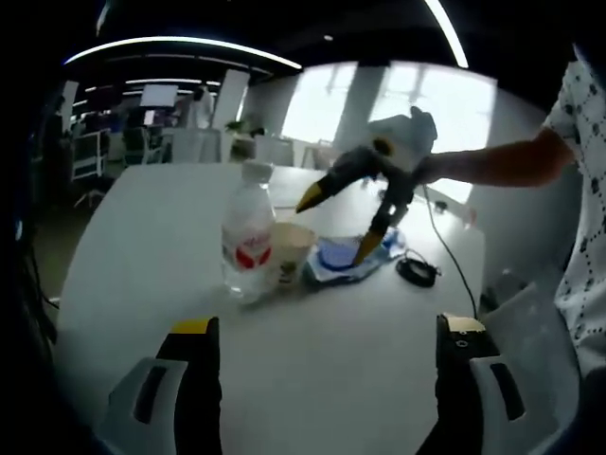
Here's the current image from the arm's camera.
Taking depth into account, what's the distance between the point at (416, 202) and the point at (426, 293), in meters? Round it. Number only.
1.23
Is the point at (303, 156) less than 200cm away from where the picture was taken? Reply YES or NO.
NO.
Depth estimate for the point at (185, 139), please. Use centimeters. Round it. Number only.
109
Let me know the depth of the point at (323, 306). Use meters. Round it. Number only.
0.28
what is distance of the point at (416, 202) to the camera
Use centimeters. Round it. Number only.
144
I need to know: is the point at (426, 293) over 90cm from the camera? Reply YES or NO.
NO.
